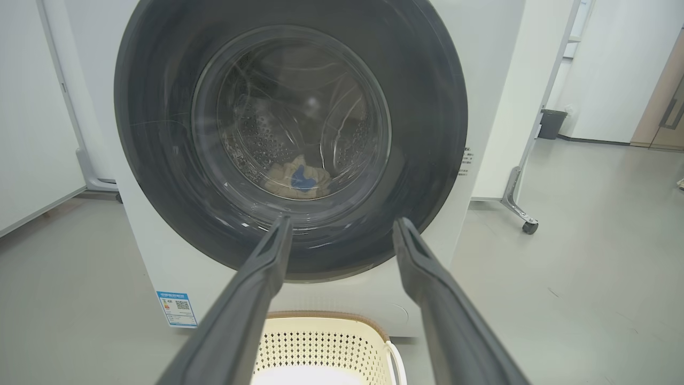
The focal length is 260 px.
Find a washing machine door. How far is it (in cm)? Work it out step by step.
Position in the image: (161, 161)
Endpoints: (121, 141), (465, 141)
Span in pixels = 465 - 121 = 344 px
Physical span: about 46.2 cm
Distance = focal length * physical span / span in pixels = 260 * 46.2 / 344 = 34.9 cm
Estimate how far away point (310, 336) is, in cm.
51.8
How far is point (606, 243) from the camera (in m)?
1.038
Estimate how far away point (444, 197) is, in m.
0.382
